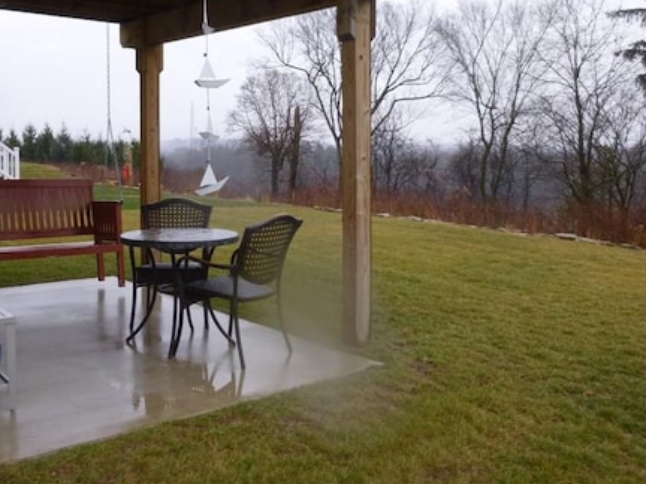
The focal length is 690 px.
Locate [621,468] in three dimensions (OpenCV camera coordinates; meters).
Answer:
(1.16, 0.88, 2.83)

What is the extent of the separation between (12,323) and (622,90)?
17.2 m

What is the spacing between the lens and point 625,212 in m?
10.2

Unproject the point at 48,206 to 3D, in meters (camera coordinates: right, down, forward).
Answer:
(-2.25, -0.29, 5.53)

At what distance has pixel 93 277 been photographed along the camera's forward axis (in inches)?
253

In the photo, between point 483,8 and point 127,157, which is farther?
point 483,8

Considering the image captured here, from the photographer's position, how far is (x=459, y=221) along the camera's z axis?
39.2 ft

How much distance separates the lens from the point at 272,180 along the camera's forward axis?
17248 mm

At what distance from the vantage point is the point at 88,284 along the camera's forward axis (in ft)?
19.3

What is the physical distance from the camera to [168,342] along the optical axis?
419cm

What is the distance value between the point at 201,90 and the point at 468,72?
699 inches

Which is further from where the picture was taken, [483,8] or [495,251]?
[483,8]

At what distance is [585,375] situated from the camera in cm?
394

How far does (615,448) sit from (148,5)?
4511 millimetres

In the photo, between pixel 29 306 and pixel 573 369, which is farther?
pixel 29 306

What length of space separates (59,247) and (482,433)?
3477mm

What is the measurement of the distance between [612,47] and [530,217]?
28.6ft

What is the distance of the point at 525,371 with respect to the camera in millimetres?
3971

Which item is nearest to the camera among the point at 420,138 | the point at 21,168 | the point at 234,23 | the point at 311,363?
the point at 311,363

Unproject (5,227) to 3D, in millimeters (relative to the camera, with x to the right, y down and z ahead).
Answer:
(-2515, -111, 5326)

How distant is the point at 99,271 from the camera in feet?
19.1

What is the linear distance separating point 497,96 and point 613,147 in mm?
3939

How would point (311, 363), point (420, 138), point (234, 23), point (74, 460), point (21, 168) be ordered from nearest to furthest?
point (74, 460)
point (311, 363)
point (234, 23)
point (21, 168)
point (420, 138)
